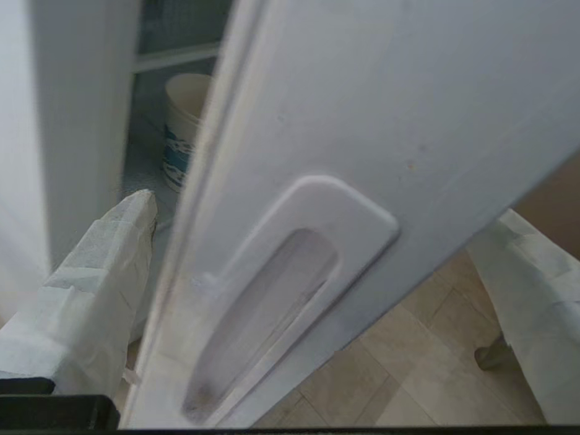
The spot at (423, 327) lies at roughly 1.6 meters from the camera.
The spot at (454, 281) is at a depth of 1.9 meters.
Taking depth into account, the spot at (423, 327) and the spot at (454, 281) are 0.3 meters apart.
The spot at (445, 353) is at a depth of 1.6 meters.
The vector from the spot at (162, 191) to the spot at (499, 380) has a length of 1.7 meters.
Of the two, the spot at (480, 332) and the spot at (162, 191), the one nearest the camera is the spot at (162, 191).
